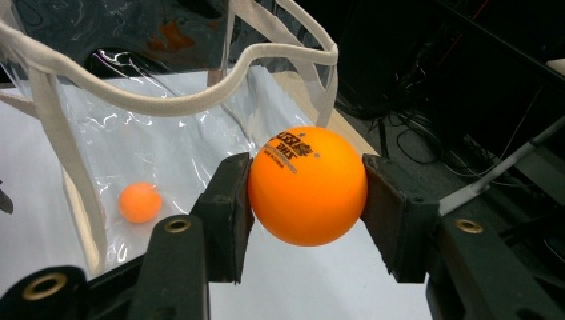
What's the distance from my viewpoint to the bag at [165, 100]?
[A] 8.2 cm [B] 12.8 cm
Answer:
B
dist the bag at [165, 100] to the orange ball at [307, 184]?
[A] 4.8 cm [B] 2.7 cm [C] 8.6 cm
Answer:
C
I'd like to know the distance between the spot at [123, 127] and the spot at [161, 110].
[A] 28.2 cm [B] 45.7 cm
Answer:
A
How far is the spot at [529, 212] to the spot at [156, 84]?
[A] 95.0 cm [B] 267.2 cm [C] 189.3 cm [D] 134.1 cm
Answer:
C
